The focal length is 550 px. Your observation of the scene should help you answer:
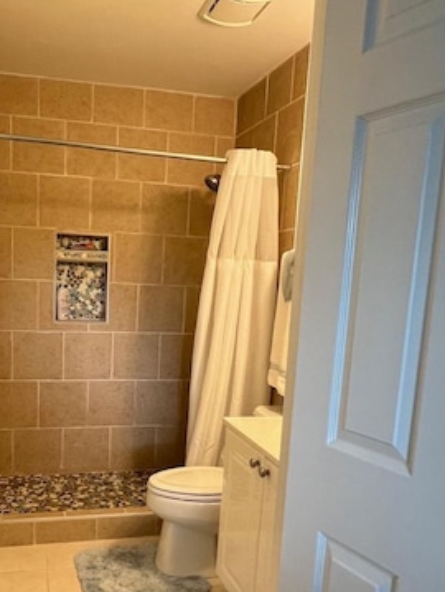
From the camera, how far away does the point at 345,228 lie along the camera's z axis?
1123 millimetres

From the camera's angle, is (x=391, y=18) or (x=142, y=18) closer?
(x=391, y=18)

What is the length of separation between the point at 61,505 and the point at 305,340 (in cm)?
217

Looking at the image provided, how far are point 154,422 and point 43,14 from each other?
2233mm

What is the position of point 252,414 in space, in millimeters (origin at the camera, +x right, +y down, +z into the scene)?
(140, 639, 2857)

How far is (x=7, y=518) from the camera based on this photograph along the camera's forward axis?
8.34ft

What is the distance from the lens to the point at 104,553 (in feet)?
8.47

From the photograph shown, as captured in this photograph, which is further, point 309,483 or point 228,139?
point 228,139

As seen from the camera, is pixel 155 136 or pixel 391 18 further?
pixel 155 136

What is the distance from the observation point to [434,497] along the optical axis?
90cm

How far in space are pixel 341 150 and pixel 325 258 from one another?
201 mm

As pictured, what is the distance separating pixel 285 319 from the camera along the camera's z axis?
246 cm

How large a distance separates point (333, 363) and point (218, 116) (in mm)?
2658

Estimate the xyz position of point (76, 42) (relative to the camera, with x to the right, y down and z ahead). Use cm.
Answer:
(-71, -116, 274)

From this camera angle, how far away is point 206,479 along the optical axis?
2.55 m

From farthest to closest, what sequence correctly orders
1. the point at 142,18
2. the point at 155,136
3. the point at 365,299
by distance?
the point at 155,136
the point at 142,18
the point at 365,299

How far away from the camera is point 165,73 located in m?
3.12

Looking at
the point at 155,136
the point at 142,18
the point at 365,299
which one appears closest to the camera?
the point at 365,299

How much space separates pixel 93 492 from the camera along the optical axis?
9.83 feet

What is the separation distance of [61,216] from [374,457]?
2651 millimetres

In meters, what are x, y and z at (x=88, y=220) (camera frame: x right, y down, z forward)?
(-0.82, -0.42, 3.30)

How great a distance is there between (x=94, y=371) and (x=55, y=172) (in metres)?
1.18

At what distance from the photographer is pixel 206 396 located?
287 centimetres
